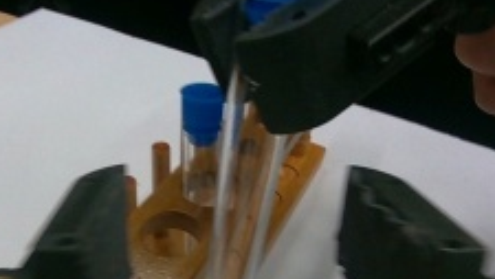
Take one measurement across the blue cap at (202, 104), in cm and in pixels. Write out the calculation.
Actual size ≈ 2.2 cm
Opposite edges: (202, 84), (202, 143)
Size in the image = 143 − 84 = 59 px
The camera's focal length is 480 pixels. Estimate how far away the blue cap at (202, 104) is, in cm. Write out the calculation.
Distance = focal length × actual size ÷ size in the image = 480 × 2.2 ÷ 59 = 17.9 cm
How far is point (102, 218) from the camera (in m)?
0.084
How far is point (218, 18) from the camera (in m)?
0.098
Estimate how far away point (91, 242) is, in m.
0.077
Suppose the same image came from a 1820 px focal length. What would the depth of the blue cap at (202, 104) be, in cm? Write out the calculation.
Distance = focal length × actual size ÷ size in the image = 1820 × 2.2 ÷ 59 = 67.9 cm
